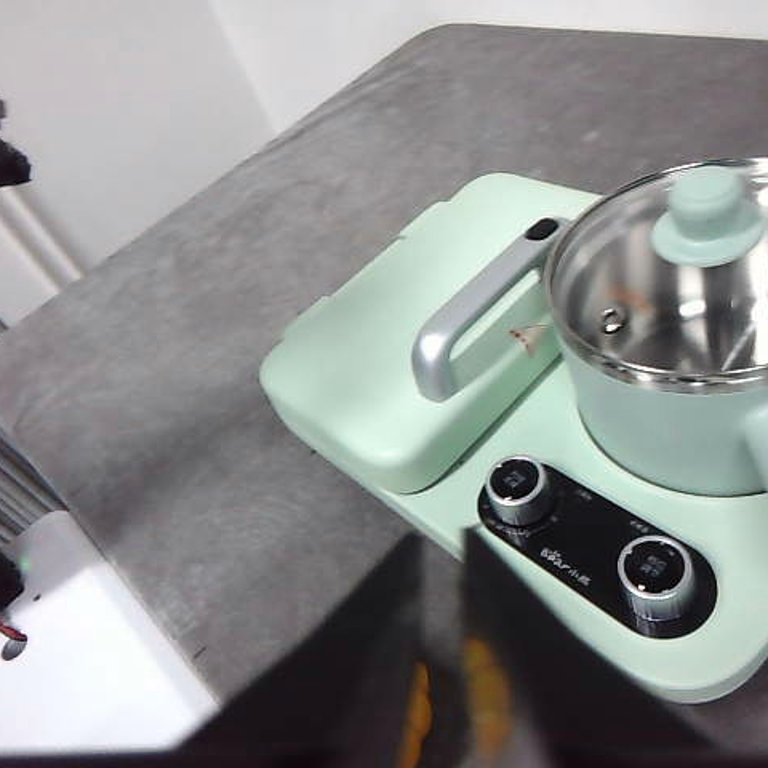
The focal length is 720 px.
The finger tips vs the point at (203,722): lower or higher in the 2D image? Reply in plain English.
The finger tips are higher in the 2D image.
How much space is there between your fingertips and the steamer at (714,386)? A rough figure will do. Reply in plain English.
9 inches, roughly.
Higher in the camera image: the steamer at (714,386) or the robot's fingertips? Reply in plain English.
In the camera image, the steamer at (714,386) appears higher than the robot's fingertips.
